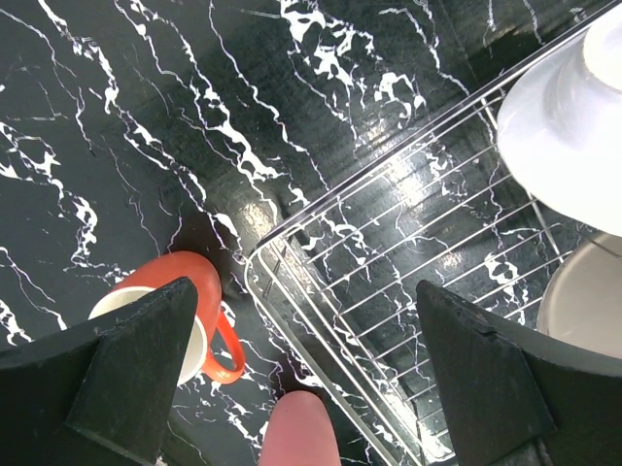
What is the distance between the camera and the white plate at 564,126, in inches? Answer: It's about 8.5 inches away.
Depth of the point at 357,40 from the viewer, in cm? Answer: Maybe 29.8 centimetres.
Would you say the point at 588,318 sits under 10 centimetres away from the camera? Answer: no
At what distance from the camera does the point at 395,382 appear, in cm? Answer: Its depth is about 40.0 centimetres.
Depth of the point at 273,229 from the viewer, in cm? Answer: Roughly 34.1 centimetres from the viewpoint.
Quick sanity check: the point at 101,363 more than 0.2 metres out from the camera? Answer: no
